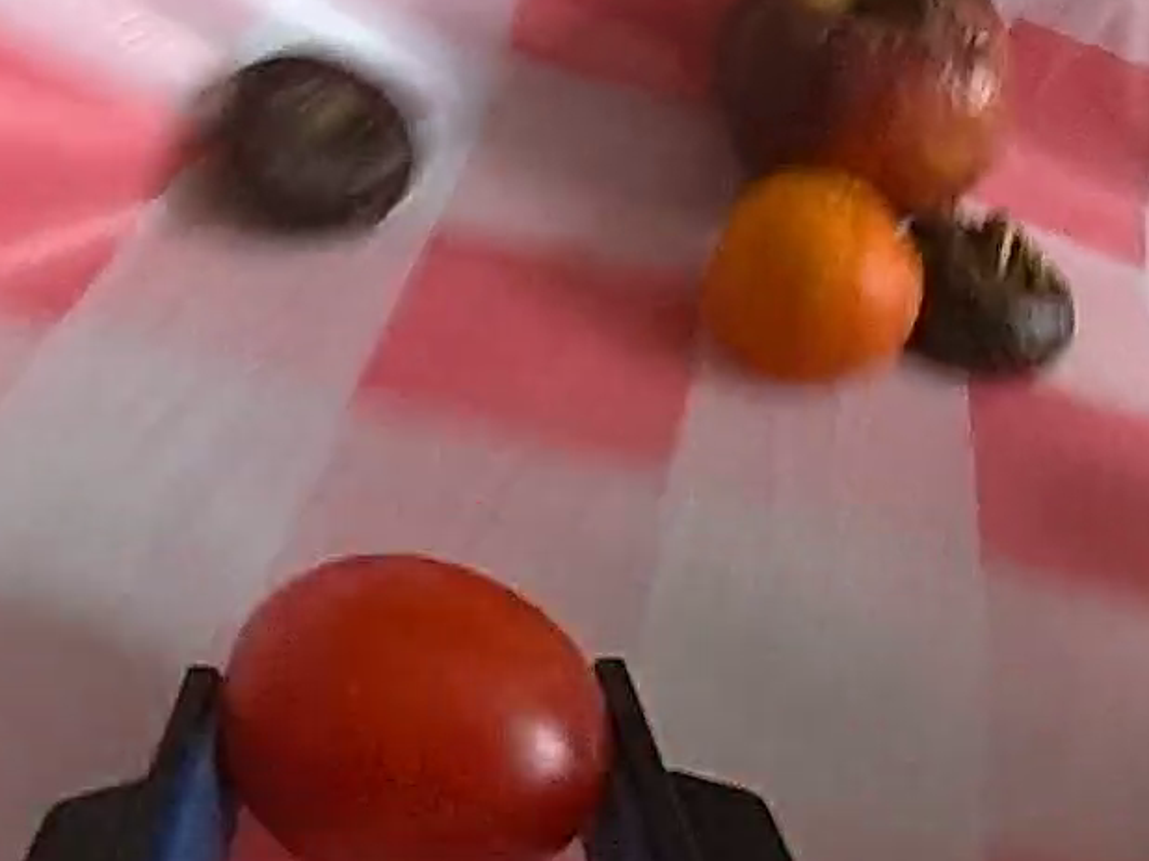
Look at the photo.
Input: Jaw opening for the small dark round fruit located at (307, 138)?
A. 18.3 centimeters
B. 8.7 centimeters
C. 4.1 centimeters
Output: C. 4.1 centimeters
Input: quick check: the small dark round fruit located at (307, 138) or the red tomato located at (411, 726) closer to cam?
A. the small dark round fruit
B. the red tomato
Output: B. the red tomato
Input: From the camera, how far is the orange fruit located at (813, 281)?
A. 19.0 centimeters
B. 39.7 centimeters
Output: A. 19.0 centimeters
